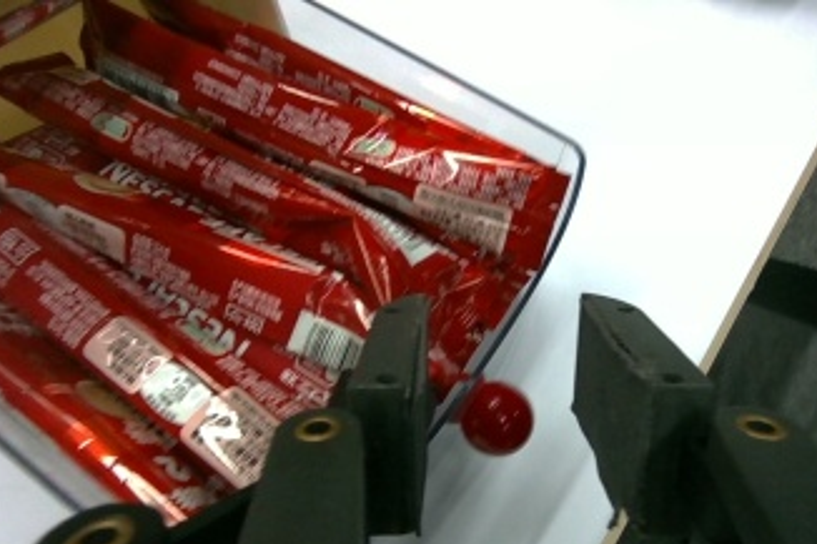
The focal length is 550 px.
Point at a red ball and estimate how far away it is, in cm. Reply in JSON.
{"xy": [494, 412], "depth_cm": 12.4}
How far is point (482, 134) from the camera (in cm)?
14.1
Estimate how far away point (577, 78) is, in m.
0.250
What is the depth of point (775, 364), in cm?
28.7
